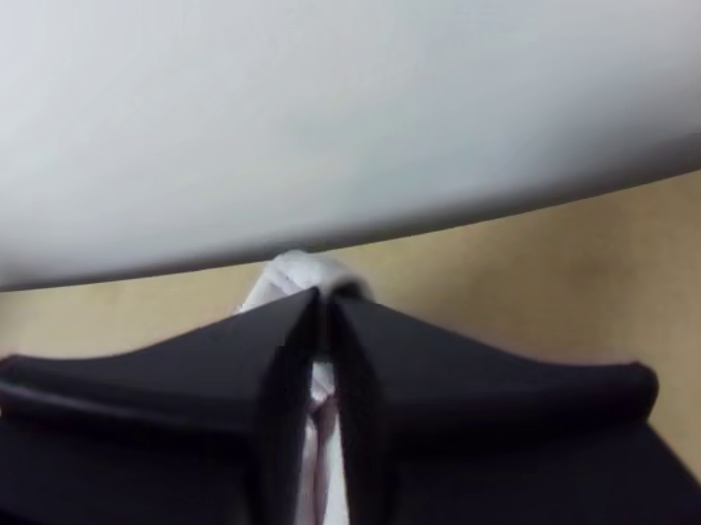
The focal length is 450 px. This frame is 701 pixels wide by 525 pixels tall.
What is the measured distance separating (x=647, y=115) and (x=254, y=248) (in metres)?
0.257

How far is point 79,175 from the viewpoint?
0.813ft

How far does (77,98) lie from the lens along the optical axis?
0.645 feet

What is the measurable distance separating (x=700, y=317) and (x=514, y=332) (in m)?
0.083

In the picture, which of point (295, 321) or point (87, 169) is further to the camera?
point (87, 169)

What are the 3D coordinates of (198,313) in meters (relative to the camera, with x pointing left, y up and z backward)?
(0.087, -0.032, -0.252)

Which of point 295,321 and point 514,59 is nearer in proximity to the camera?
point 295,321

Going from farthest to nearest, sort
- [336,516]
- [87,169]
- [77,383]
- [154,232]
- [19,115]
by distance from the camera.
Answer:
[154,232] > [87,169] > [19,115] > [336,516] > [77,383]

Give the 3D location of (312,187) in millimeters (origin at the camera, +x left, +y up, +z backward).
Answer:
(21, 42, -251)

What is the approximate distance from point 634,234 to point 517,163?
79mm

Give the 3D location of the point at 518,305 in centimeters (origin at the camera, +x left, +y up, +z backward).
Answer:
(-7.2, -2.0, -18.5)

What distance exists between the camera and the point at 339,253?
0.782 feet

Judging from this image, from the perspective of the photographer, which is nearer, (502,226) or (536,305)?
(536,305)

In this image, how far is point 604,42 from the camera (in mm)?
164

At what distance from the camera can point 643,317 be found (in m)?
0.158

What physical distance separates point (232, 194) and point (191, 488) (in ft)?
0.774

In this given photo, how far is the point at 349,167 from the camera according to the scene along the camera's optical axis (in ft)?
0.776

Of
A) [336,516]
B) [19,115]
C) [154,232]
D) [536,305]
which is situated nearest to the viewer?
[336,516]

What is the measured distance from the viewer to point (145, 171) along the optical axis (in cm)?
24.3

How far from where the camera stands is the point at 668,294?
0.515ft

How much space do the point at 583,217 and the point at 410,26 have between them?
0.117m

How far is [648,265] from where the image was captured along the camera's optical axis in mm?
167

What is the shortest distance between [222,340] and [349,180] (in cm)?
18.8
